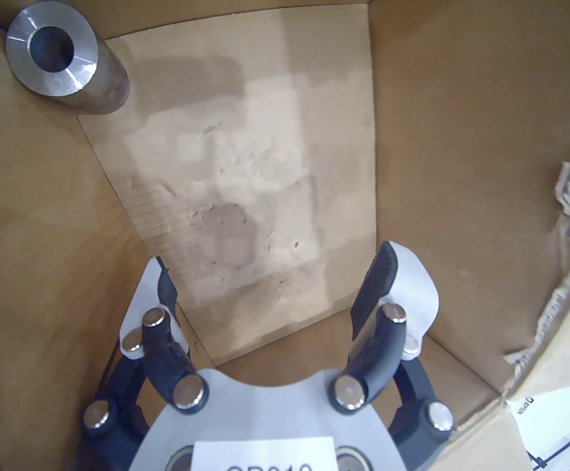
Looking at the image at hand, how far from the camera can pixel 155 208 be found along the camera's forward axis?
0.167 meters

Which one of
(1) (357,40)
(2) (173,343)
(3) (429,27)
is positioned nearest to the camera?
(2) (173,343)

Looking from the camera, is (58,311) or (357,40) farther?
(357,40)

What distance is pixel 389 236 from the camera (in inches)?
9.06

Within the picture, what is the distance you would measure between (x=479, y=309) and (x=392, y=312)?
0.148m

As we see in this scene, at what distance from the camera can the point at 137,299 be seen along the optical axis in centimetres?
9.1

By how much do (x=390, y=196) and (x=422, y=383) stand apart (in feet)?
0.575

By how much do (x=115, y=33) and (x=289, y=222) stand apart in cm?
17.9

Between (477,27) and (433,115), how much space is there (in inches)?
2.09

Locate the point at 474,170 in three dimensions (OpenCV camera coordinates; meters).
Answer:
(0.130, -0.042, 0.131)

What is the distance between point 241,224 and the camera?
19.2cm

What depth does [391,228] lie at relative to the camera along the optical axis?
0.223 m

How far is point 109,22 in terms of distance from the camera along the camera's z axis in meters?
0.111

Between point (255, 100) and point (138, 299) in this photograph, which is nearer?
point (138, 299)

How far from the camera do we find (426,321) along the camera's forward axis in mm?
77

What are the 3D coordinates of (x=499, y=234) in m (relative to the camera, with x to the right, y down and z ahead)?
(0.145, -0.001, 0.129)

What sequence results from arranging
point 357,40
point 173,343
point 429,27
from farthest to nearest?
point 357,40 → point 429,27 → point 173,343

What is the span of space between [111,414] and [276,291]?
174mm

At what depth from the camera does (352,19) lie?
15.5cm

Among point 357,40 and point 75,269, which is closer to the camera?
point 75,269

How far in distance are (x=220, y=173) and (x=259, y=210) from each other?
4.6cm

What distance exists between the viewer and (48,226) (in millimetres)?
85

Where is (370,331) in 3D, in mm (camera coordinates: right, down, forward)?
(34, 34, 76)
